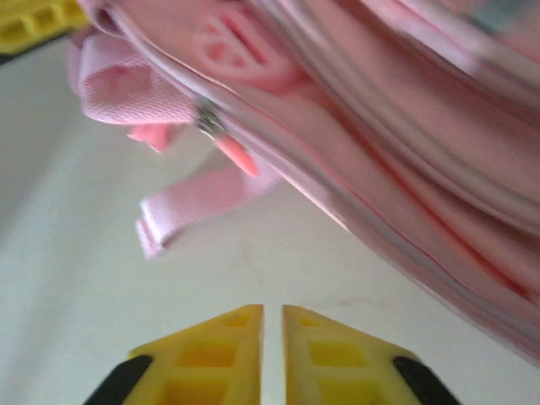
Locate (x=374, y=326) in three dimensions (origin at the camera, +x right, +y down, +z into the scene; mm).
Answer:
(48, 57, 150)

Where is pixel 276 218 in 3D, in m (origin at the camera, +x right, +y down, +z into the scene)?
(0.004, 0.009, 0.176)

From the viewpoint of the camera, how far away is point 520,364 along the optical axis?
5.09 inches

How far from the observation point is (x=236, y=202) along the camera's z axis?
18.1 cm

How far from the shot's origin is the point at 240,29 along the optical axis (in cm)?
12.4

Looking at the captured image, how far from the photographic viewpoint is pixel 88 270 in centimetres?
21.6

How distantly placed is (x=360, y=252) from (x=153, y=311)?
0.123m

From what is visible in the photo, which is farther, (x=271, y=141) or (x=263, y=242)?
(x=263, y=242)

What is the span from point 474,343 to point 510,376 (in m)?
0.016

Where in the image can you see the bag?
(405, 143)

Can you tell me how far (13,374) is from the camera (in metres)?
0.222

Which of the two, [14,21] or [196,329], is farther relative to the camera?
[14,21]

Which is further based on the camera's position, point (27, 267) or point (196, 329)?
point (27, 267)

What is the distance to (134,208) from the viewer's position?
21.2cm

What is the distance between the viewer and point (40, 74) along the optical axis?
27.3 cm

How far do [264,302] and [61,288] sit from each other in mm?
147

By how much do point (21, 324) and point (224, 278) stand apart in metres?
0.161

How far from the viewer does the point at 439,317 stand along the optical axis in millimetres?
142
